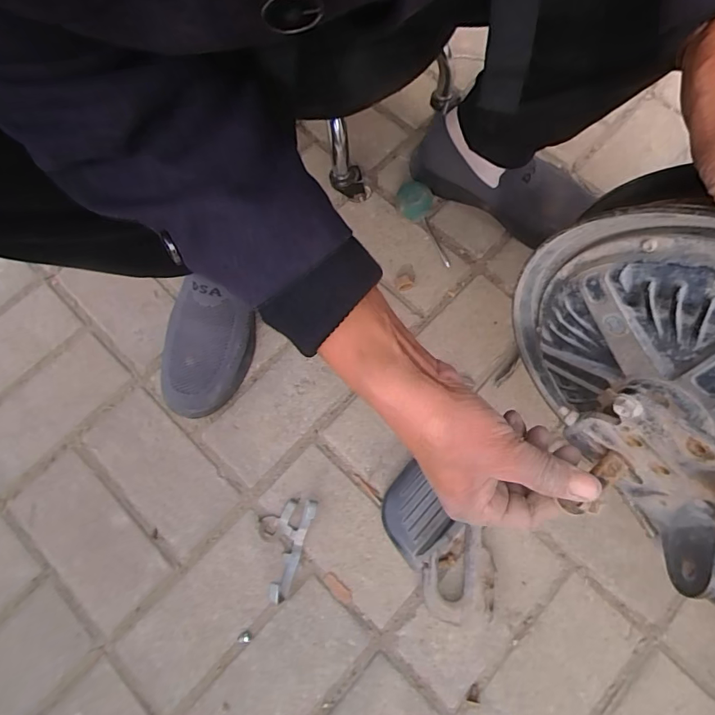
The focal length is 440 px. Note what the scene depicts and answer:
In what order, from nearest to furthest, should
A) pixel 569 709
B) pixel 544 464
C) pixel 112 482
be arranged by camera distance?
pixel 544 464 → pixel 569 709 → pixel 112 482

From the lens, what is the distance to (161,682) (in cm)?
44.2

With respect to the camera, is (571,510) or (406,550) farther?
(406,550)

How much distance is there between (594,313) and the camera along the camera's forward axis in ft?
0.933

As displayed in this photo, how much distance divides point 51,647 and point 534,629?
491 mm

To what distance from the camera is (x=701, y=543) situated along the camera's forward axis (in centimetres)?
24.5

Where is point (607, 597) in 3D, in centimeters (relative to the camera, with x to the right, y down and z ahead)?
(26.5, 25.4, 46.8)

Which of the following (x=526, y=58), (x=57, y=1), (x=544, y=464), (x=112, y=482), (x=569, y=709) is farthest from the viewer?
(x=112, y=482)

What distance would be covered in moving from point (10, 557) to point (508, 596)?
533 mm

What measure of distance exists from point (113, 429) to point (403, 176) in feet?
1.655

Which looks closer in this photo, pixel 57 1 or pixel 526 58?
pixel 57 1

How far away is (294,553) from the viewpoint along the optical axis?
47.0cm

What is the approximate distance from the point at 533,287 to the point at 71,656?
56.2 centimetres

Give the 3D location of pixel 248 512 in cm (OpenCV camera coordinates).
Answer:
(-12.0, 17.1, 48.8)

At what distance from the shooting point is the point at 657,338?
0.261m

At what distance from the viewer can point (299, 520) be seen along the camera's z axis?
48.0 cm

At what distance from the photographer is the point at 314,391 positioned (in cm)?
52.6

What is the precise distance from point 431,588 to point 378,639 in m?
0.078

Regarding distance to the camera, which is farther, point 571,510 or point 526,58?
point 526,58

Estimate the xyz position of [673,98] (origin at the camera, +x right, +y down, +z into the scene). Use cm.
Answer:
(46.7, -38.4, 65.3)

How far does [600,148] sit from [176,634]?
816 mm

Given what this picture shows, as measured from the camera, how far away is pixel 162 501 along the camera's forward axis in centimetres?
48.6

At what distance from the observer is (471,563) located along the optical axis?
0.461 m
